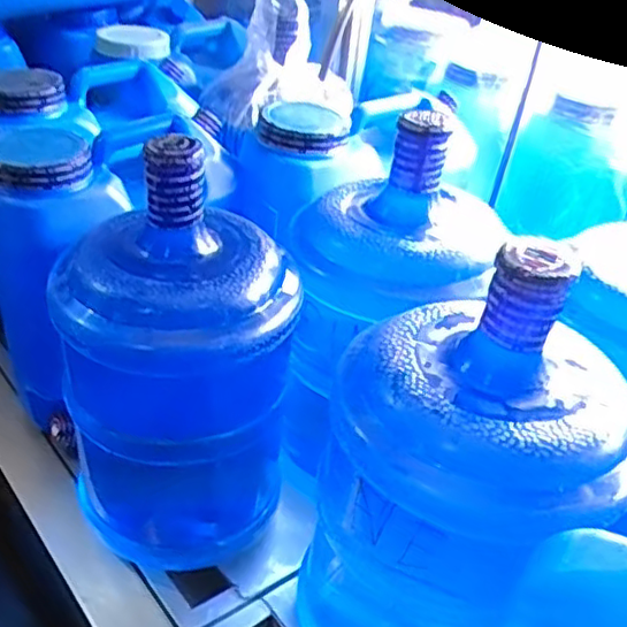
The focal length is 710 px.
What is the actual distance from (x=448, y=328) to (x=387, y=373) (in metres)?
0.09

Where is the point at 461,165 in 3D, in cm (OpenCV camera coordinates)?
(20.7, -20.7, 108.0)

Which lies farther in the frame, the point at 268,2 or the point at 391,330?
the point at 268,2

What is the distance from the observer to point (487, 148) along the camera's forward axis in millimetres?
1274

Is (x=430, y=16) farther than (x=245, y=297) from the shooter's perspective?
Yes

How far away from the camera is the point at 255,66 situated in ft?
3.89

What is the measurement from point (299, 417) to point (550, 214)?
55.0cm

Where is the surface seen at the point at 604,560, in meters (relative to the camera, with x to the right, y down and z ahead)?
(0.177, 0.152, 0.446)

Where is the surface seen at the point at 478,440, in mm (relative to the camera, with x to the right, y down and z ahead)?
(118, 93, 529)

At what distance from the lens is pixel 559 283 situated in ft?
1.76

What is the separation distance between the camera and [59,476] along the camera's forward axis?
100.8 centimetres

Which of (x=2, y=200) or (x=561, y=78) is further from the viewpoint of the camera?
(x=561, y=78)

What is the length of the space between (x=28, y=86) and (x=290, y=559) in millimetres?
762

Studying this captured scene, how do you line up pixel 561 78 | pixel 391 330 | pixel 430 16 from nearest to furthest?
pixel 391 330 → pixel 561 78 → pixel 430 16

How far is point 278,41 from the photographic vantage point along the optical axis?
117.2 cm

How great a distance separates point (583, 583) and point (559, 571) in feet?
0.06

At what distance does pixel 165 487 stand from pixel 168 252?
28.5 cm

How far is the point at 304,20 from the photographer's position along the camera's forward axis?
1150 millimetres

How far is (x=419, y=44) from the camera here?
4.520ft

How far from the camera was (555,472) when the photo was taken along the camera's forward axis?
1.718 feet

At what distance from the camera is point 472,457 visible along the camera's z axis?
1.745 ft

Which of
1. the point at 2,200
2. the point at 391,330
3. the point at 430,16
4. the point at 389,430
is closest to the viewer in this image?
the point at 389,430

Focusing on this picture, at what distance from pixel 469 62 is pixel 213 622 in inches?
39.97
